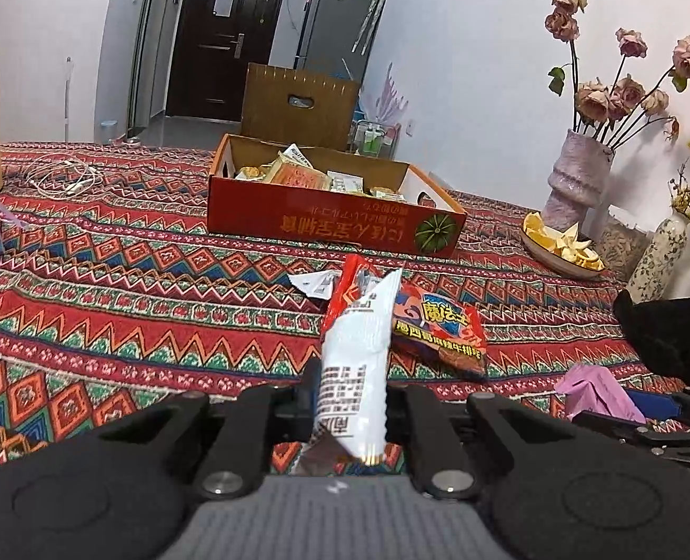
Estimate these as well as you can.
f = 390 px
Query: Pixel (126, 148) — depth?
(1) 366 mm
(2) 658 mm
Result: 2
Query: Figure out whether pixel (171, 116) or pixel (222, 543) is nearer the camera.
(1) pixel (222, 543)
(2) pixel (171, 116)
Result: 1
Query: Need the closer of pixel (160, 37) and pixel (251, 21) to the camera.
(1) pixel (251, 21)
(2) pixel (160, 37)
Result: 2
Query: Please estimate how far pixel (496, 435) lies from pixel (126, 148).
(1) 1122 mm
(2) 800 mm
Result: 2
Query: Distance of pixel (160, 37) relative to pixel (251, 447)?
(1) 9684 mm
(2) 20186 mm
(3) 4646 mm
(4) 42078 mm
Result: 3
